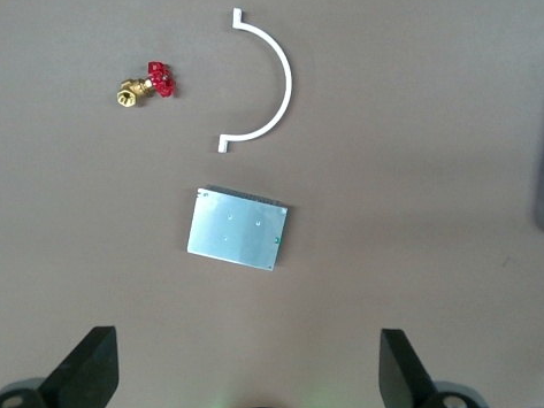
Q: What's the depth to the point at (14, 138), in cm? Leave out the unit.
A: 66.4
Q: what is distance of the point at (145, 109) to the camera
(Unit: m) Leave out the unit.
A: 0.646
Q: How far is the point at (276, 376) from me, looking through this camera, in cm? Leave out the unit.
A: 73.7
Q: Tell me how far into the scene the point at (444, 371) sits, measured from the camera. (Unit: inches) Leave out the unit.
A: 28.5
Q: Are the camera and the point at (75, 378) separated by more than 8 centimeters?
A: Yes.
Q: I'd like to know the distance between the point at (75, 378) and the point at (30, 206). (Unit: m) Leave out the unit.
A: 0.651
